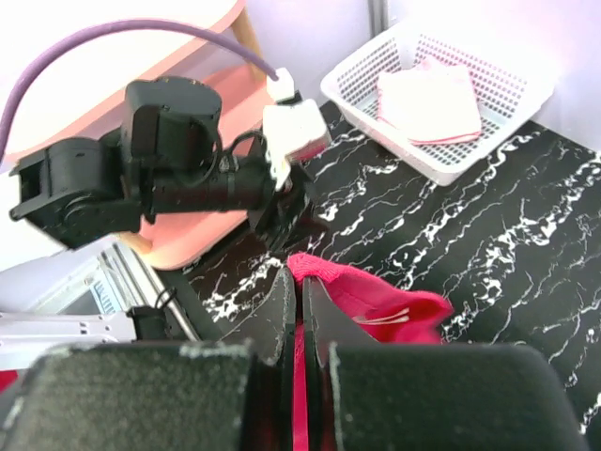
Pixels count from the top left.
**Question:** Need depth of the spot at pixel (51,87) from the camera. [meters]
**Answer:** Looks like 0.460 m.

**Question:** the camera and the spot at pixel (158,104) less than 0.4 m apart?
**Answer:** Yes.

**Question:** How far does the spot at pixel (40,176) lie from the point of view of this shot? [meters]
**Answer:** Close to 0.284 m.

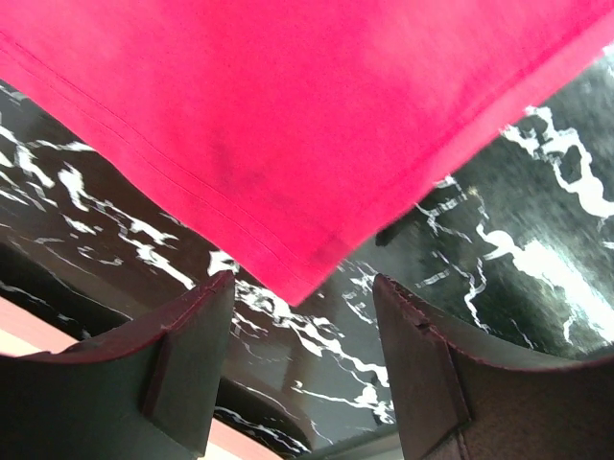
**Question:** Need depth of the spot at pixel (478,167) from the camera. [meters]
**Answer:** Looks like 0.131 m.

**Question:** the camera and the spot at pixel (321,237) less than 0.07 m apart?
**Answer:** No.

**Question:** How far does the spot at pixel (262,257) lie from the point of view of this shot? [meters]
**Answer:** Close to 0.171 m.

